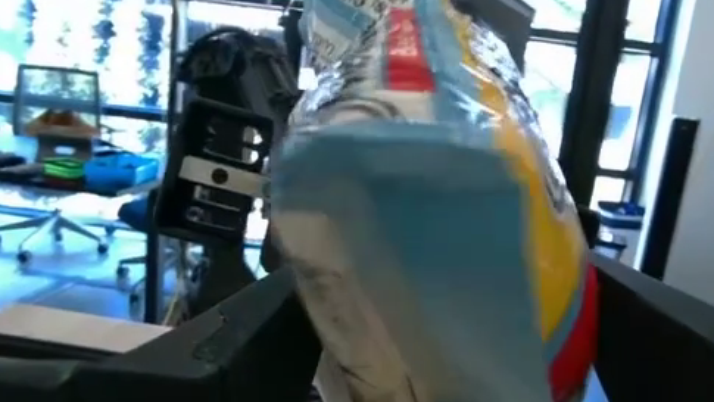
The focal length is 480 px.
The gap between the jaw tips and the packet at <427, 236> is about 46 mm.
